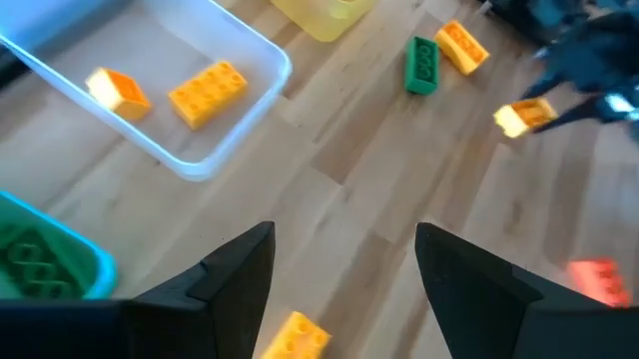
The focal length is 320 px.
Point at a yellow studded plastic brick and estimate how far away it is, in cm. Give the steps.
Position in the image: (205, 95)
Opposite edges: (179, 113), (237, 72)
Size in pixels = √((237 − 179)² + (113 − 72)²) = 71 px
True size ≈ 6.4 cm
Distance = focal length × true size / size in pixels = 320 × 6.4 / 71 = 28.8 cm
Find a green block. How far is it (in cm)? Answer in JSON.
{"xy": [420, 81], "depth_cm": 36.3}
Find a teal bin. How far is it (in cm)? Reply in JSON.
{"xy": [56, 267], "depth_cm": 21.6}
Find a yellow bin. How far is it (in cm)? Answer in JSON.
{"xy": [324, 16], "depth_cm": 33.4}
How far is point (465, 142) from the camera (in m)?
0.382
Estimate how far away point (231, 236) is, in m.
0.274
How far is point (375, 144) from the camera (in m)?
0.345
